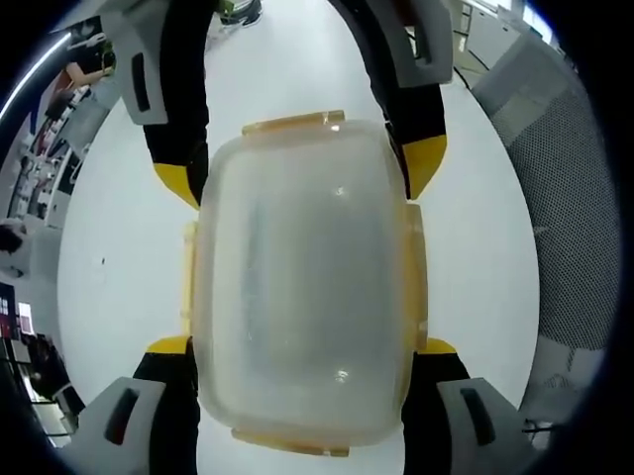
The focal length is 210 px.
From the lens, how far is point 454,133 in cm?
16.1

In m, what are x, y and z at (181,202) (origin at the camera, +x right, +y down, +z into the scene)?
(-0.148, -0.043, 0.205)

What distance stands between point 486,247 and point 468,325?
66mm

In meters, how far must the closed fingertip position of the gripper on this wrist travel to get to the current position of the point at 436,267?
0.103

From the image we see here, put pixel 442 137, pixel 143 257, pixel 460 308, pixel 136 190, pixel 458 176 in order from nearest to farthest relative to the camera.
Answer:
1. pixel 442 137
2. pixel 460 308
3. pixel 458 176
4. pixel 143 257
5. pixel 136 190

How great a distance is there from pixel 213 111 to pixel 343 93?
0.598ft

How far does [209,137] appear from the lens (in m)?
0.221

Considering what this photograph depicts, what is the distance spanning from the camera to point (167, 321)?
0.576 ft

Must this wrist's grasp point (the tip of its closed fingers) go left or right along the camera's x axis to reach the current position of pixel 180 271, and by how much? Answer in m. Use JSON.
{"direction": "left", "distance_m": 0.132}

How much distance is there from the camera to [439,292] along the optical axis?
13.5 centimetres

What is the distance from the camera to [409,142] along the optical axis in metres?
0.074

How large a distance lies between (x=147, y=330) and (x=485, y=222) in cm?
37.8

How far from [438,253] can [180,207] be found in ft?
0.846

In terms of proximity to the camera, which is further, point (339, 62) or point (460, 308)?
point (339, 62)

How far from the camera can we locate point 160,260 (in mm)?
194

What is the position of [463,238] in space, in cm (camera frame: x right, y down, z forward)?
(12.3, -0.1, 14.0)

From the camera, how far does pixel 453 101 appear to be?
0.170 meters

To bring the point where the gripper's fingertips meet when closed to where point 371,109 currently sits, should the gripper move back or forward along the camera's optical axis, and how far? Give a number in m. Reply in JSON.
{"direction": "forward", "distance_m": 0.060}

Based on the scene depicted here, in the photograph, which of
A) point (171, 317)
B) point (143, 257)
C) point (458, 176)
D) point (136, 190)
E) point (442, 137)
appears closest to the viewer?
point (442, 137)

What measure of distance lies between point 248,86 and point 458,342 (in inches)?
15.17

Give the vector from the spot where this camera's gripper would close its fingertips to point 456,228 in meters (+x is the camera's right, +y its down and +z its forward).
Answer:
(0.120, -0.060, 0.019)

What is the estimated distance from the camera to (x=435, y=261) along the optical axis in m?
0.141

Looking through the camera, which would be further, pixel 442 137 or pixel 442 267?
pixel 442 267

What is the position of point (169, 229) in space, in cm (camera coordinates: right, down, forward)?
(-16.2, -1.2, 20.0)

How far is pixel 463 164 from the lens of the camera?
153 millimetres
